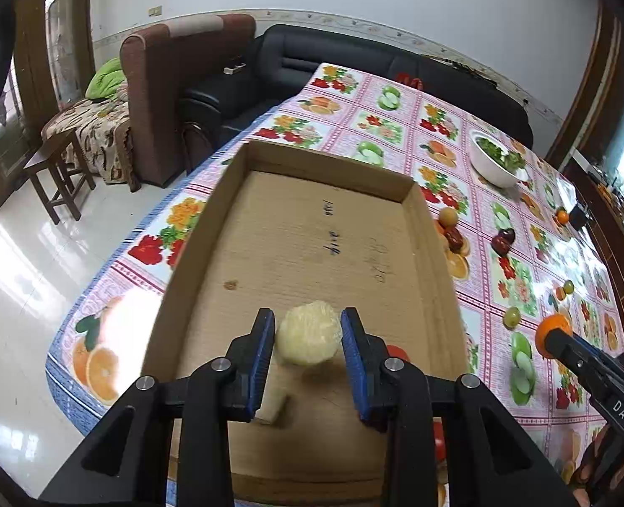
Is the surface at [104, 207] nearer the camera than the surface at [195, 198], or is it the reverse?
surface at [195, 198]
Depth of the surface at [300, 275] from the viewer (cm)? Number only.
21.3
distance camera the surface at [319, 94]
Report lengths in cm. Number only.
46.5
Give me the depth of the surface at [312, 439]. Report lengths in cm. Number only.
13.7
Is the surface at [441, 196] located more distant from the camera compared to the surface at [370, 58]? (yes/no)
no
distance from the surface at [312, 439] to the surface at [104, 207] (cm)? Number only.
168.7
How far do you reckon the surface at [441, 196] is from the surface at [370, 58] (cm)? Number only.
130.9
